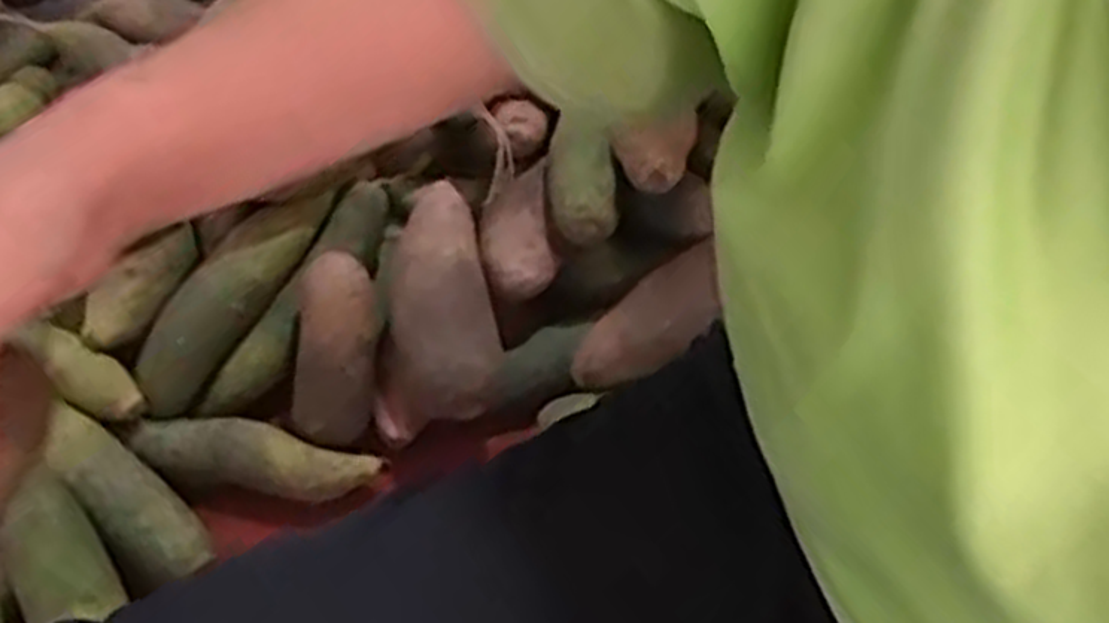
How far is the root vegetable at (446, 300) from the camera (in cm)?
85.9
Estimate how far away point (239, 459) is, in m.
0.82
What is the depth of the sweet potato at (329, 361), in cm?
83.9
